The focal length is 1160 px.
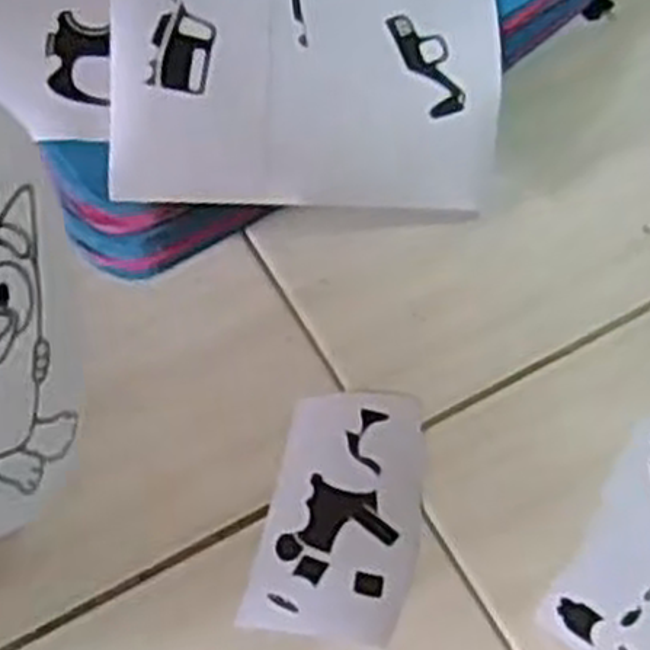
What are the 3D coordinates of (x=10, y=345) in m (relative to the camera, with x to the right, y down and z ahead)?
(-0.105, 0.007, 0.382)

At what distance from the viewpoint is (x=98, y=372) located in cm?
59.7

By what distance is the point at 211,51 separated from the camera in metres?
0.620

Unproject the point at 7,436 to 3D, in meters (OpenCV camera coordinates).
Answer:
(-0.107, 0.038, 0.385)

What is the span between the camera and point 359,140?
0.616 meters

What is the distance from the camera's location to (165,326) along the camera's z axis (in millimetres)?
618

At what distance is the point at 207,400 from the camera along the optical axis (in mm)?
599

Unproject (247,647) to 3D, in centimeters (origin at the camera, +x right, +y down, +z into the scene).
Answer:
(-3.7, 15.4, 54.8)

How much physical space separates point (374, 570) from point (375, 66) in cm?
26.5

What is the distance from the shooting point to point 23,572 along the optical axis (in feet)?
1.816

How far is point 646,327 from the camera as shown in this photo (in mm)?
631

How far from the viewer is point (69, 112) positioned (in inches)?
23.80

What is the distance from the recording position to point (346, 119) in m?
0.615
